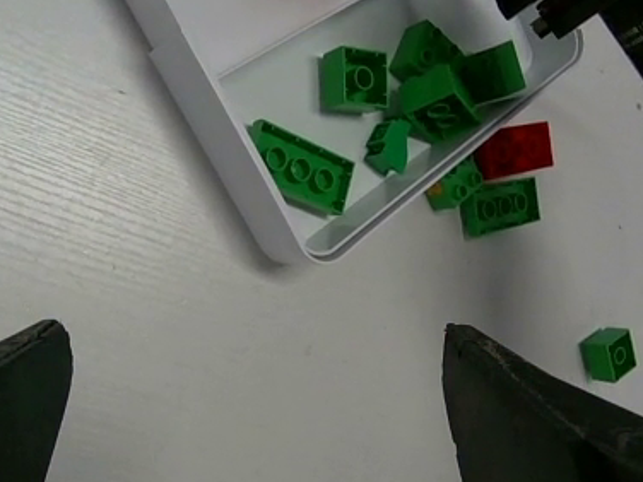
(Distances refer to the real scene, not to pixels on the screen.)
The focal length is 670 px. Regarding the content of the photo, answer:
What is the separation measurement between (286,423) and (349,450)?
1.95 inches

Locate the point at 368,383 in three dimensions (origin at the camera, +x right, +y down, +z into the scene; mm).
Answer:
(28, 87, 408)

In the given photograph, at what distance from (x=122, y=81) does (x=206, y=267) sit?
0.10 m

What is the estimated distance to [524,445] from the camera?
0.326ft

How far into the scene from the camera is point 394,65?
410 mm

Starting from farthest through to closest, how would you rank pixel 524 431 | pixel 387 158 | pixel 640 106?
pixel 640 106
pixel 387 158
pixel 524 431

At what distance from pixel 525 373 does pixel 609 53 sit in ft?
1.69

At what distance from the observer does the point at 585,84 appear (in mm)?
536

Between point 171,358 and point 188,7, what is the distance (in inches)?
7.02

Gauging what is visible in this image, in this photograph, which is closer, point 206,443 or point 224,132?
point 224,132

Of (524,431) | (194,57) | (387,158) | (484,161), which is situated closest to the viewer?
(524,431)

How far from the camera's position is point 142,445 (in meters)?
0.33

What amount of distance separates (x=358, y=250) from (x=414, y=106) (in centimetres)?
8.9

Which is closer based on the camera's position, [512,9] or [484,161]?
[512,9]

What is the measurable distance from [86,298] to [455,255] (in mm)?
244

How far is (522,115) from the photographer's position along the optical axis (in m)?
0.49

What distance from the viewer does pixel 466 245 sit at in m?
0.46

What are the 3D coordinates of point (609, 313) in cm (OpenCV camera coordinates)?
(23.0, 5.9, 55.0)

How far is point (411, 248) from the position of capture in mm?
429

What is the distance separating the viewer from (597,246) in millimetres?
540

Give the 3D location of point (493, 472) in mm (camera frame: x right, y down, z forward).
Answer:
(29, 39, 114)

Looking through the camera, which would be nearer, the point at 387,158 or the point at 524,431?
the point at 524,431

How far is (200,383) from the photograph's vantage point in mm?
345
